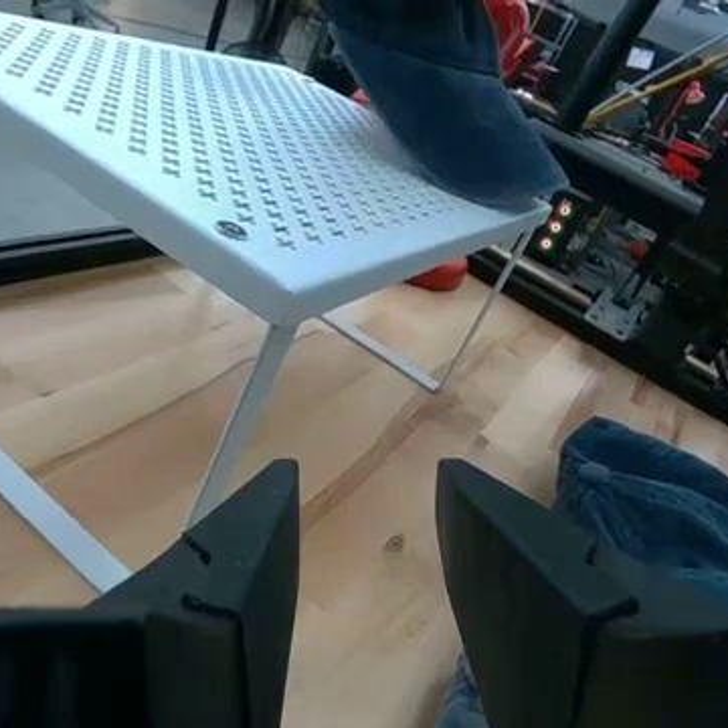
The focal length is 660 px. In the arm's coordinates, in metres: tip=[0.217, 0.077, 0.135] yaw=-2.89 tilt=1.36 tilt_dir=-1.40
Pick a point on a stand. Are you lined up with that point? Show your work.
Stand: pixel (166, 142)
Going straight down, the gripper lands: below the picture
Error right in the picture: about -0.064 m
Error up in the picture: about 0.151 m
Picture right, in the arm's axes = (cos(yaw), sin(yaw)) = (cos(-2.89), sin(-2.89)) = (-0.969, -0.249)
Picture up, in the arm's axes = (-sin(yaw), cos(yaw)) = (0.249, -0.969)
Move = error right * picture right + error up * picture up = -0.064 * (-0.969, -0.249) + 0.151 * (0.249, -0.969) = (0.100, -0.130) m
Goal = tip + move = (0.217, 0.077) + (0.100, -0.130) = (0.317, -0.053) m
Distance to move = sqrt(0.100^2 + (-0.130)^2) = 0.164 m
Lined up (within 0.02 m)? 0.164 >= 0.02, so no
